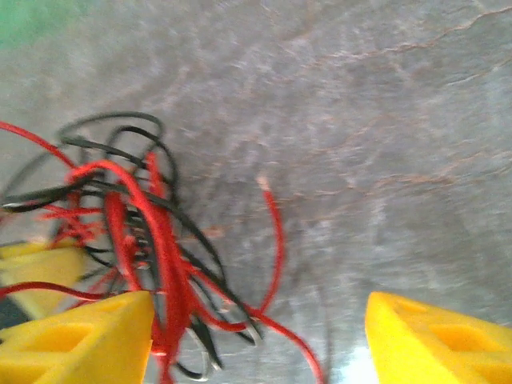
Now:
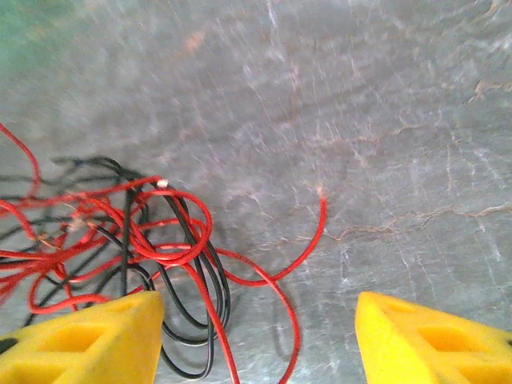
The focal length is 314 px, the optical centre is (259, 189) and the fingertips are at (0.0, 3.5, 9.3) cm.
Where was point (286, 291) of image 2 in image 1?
[299, 260]
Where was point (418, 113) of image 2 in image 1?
out of view
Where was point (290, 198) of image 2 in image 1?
[306, 141]
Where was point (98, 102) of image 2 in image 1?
[102, 47]
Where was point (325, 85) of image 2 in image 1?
out of view
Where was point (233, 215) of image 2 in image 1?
[239, 166]
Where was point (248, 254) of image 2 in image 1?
[257, 213]
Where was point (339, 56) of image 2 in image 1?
out of view
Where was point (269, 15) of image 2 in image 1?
out of view
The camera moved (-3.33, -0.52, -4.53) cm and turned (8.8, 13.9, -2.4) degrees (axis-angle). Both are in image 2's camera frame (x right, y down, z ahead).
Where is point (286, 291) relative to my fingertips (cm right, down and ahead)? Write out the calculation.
Match in image 1: (299, 260)
Lens distortion: small
With the camera's turn undone = (299, 260) rotated by (-8.8, -13.9, 2.4) degrees = (218, 313)
Parallax in x = 218 - 286 = -68 px
Pixels from centre = 218 - 259 = -41 px
Depth = (focal length × move right - pixels from centre × move ahead) / parallax = (314 × (-3.33) - (-41) × (-4.53)) / (-68) = (-1045.62 - 185.73) / (-68) = -1231.35 / (-68) = 18.1 cm
Right of the camera = (x - centre x) × depth / focal length = (286 - 259) × 18.1 / 314 = 1.6 cm
Down from the camera = (y - centre y) × depth / focal length = (291 - 189) × 18.1 / 314 = 5.9 cm
From the fingertips = (right, down, depth) - fingertips = (1.6, 5.9, 18.1) - (0.0, 3.5, 9.3) = (1.6, 2.4, 8.8) cm
Would the fingertips close on that exact spot? no
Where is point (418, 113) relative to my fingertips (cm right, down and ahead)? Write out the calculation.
Match in image 1: out of view, so can't triangulate
Depth by eye ≈ 18.4 cm
Right of the camera = (x - centre x) × depth / focal length = (418 - 259) × 18.4 / 314 = 9.3 cm
Down from the camera = (y - centre y) × depth / focal length = (113 - 189) × 18.4 / 314 = -4.5 cm
From the fingertips = (right, down, depth) - fingertips = (9.3, -4.5, 18.4) - (0.0, 3.5, 9.3) = (9.3, -8.0, 9.1) cm
Would the fingertips close on that exact spot? no
